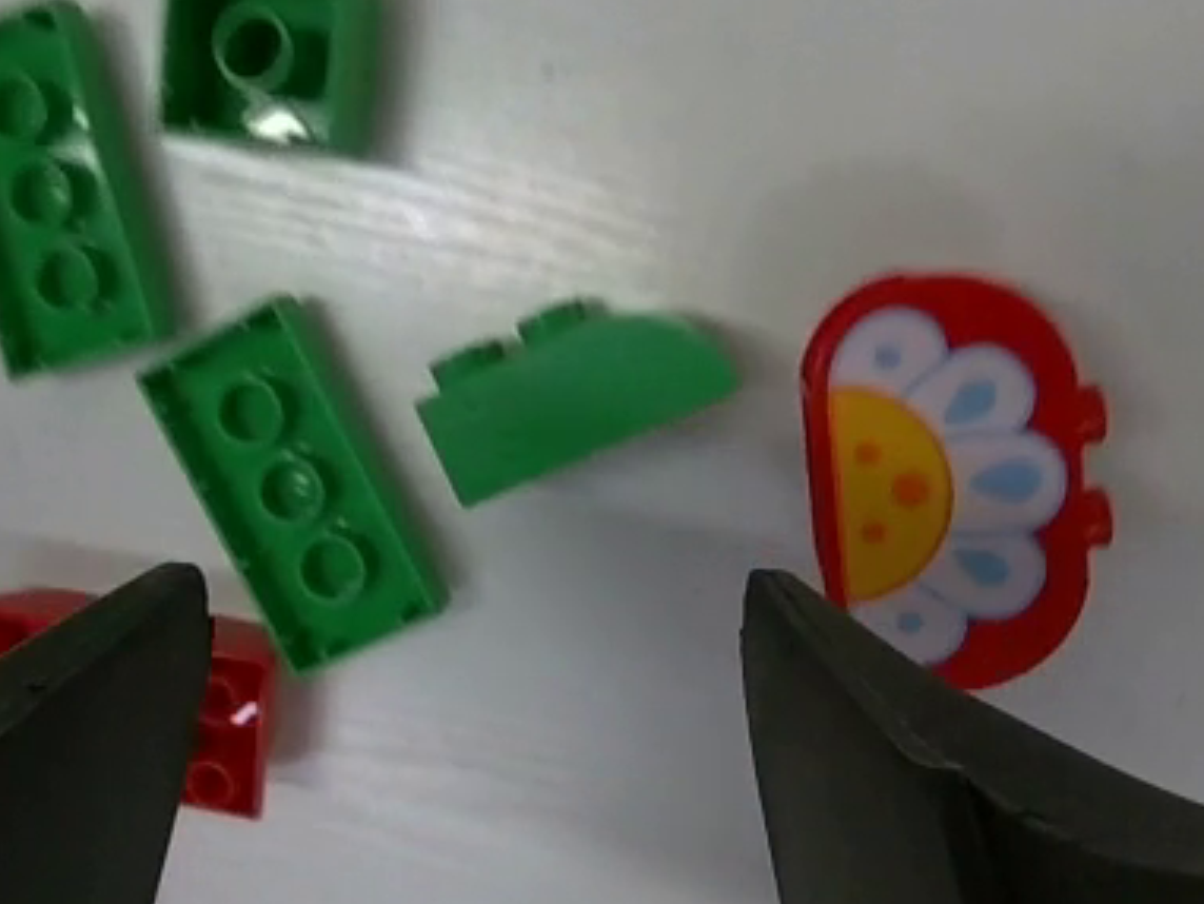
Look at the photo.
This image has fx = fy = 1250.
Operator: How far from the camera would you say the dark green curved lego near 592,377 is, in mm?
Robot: Maybe 192 mm.
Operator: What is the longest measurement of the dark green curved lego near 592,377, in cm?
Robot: Estimated 4.6 cm.
